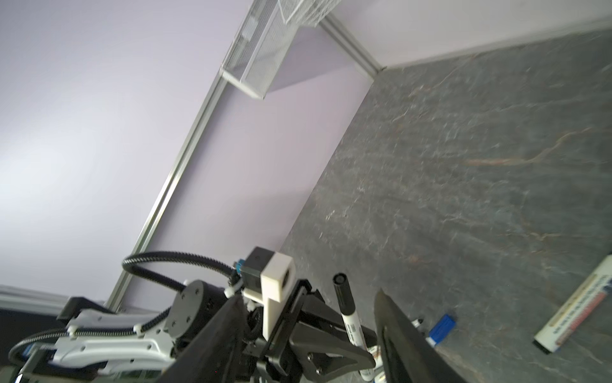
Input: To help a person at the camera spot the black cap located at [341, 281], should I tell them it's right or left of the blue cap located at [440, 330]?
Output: Left.
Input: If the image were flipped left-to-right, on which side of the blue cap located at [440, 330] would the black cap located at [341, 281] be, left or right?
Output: Right.
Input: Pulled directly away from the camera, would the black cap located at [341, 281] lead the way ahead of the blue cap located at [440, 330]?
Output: No.
